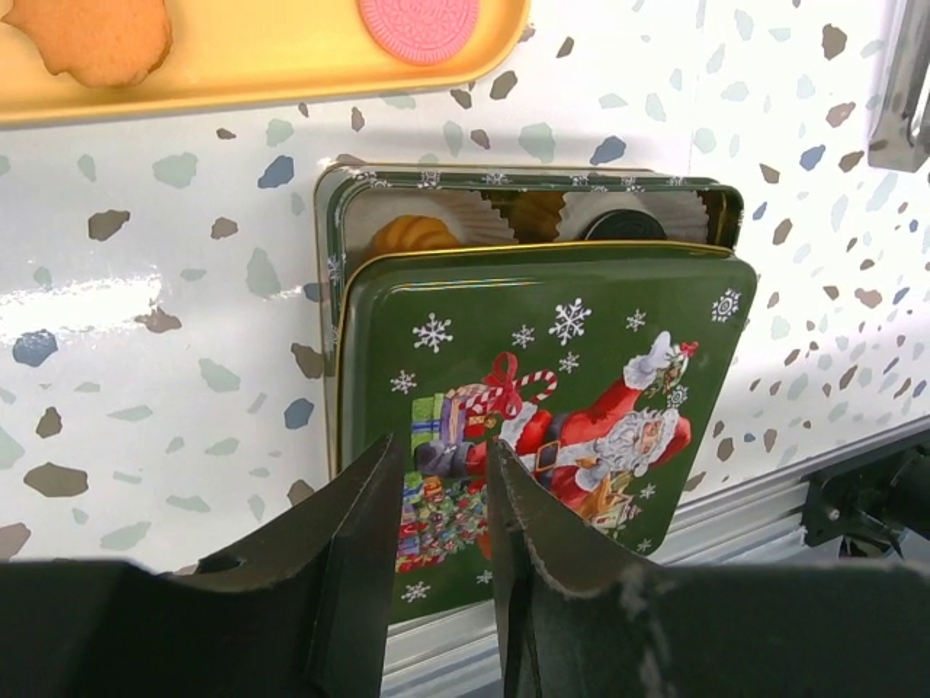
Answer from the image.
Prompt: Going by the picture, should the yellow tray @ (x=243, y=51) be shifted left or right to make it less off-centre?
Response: Right.

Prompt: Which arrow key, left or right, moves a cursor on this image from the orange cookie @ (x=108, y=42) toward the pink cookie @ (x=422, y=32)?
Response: Right.

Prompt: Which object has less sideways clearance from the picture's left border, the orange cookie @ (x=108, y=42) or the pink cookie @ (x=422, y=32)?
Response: The orange cookie.

